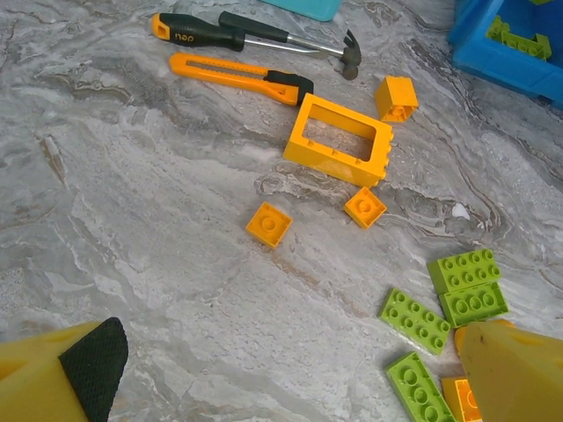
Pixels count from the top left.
> How far does the TCP still need to travel forward to reach the level of the orange utility knife? Use inches. Don't use digits.
Thirteen inches
> How far forward of the tool tip is the black-and-orange screwdriver, along the tool axis? Use inches. Don't use digits.
Thirteen inches
> How far are the fingers' ends from the hammer? Use inches. Don't use digits.
Fifteen inches
